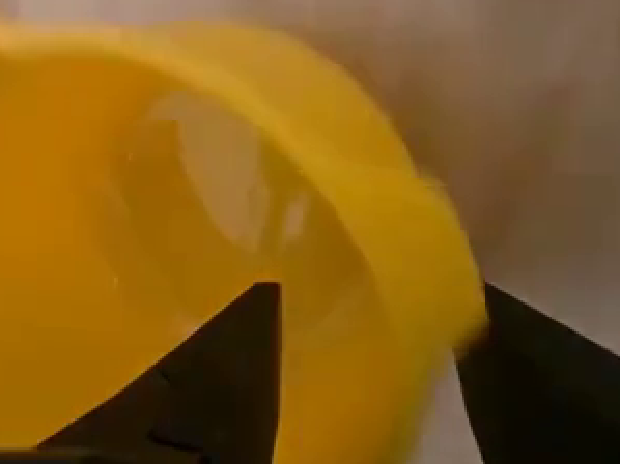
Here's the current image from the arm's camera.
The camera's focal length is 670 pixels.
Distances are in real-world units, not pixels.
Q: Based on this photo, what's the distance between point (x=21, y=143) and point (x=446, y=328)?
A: approximately 0.072 metres
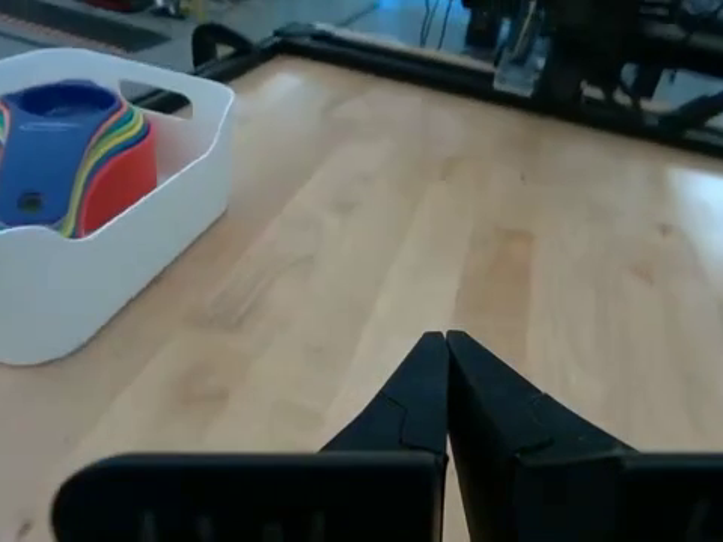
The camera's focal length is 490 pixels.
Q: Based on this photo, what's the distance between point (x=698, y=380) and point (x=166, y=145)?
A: approximately 0.378 metres
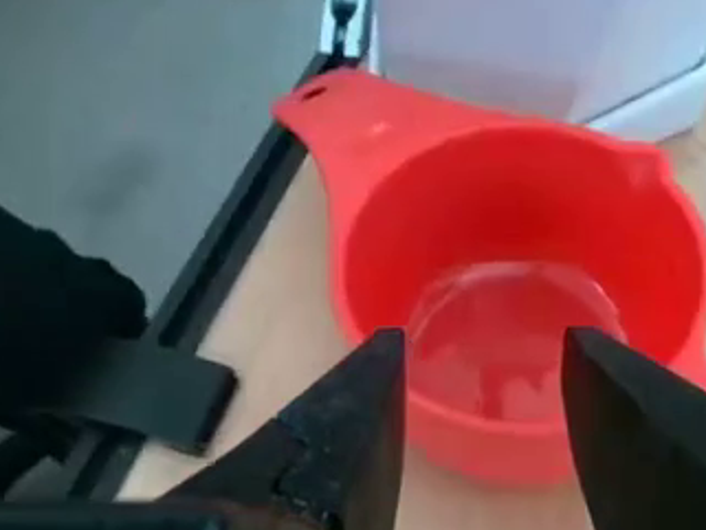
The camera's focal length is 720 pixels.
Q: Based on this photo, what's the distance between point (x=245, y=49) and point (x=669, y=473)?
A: approximately 1.677 metres
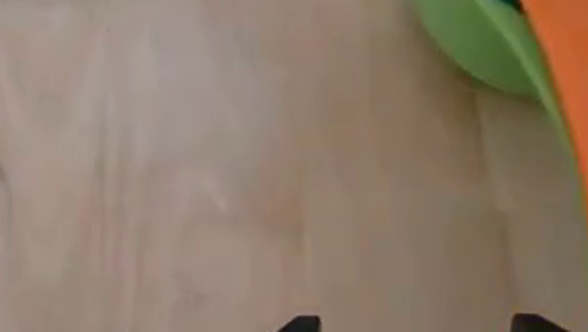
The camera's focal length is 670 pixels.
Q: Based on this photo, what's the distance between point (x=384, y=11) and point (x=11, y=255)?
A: approximately 0.108 metres
